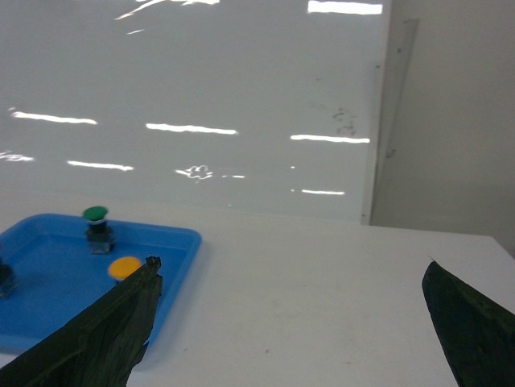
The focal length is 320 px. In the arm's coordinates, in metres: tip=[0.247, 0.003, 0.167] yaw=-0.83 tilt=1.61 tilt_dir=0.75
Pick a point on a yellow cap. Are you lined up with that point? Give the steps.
Yellow cap: pixel (124, 266)
Where the gripper would land if it went straight down: below the image
Offset right in the image ≈ -0.181 m
Offset up in the image ≈ 0.243 m
Image right, in the arm's axes = (cos(yaw), sin(yaw)) = (cos(-0.83), sin(-0.83)) = (0.675, -0.738)
Image up, in the arm's axes = (-sin(yaw), cos(yaw)) = (0.738, 0.675)
Move = offset right × image right + offset up × image up = -0.181 × (0.675, -0.738) + 0.243 × (0.738, 0.675) = (0.057, 0.298) m
Goal = tip + move = (0.247, 0.003) + (0.057, 0.298) = (0.304, 0.301) m
Length of the move = √(0.057² + 0.298²) = 0.303 m
Lined up (within 0.02 m)? 0.303 ≥ 0.02, so no
